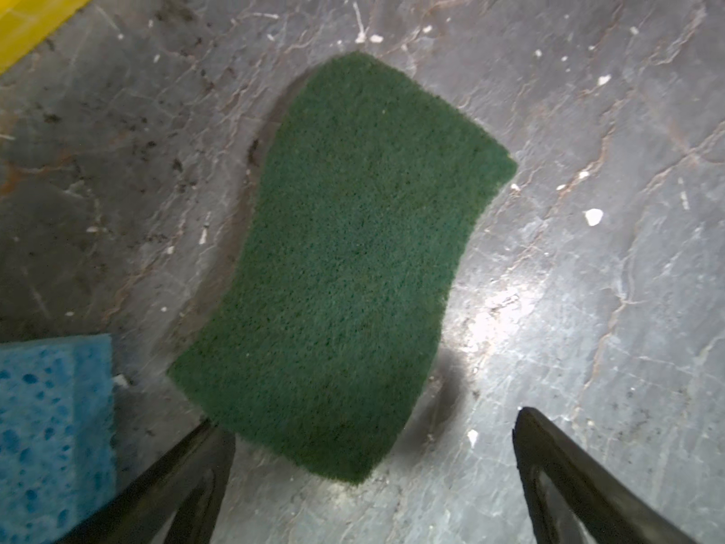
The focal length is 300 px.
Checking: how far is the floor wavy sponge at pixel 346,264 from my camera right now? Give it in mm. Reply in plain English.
Seen from the camera, the floor wavy sponge at pixel 346,264 lies at a depth of 110 mm.

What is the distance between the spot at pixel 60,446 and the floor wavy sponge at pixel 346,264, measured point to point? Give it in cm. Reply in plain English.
The distance of the spot at pixel 60,446 from the floor wavy sponge at pixel 346,264 is about 9.6 cm.

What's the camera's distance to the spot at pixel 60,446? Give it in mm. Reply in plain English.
In camera coordinates, the spot at pixel 60,446 has a depth of 93 mm.

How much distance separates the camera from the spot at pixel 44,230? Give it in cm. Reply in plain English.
The distance between the lens and the spot at pixel 44,230 is 10.5 cm.

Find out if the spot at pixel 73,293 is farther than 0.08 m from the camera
yep

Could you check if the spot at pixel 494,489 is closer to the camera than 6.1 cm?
nope

